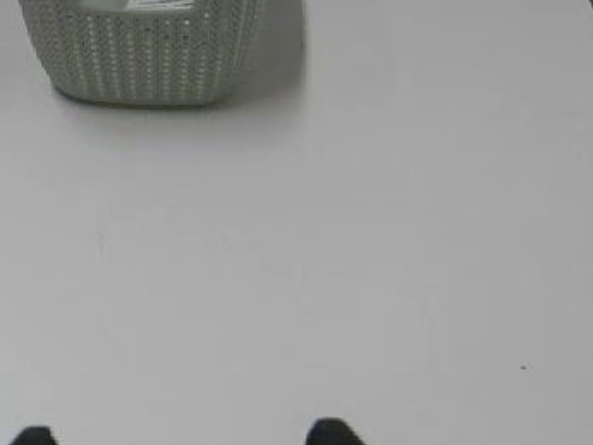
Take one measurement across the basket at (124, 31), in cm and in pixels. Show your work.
Physical size: about 13.5 cm
Edge pixels: (24, 19), (262, 19)
Size in the image = 262 - 24 = 238 px
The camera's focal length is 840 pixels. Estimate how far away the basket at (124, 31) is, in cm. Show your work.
Distance = focal length * physical size / size in the image = 840 * 13.5 / 238 = 47.6 cm
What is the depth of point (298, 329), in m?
0.42
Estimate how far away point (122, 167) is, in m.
0.49
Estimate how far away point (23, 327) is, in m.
0.42
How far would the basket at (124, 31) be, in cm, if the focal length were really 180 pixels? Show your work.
Distance = focal length * physical size / size in the image = 180 * 13.5 / 238 = 10.2 cm
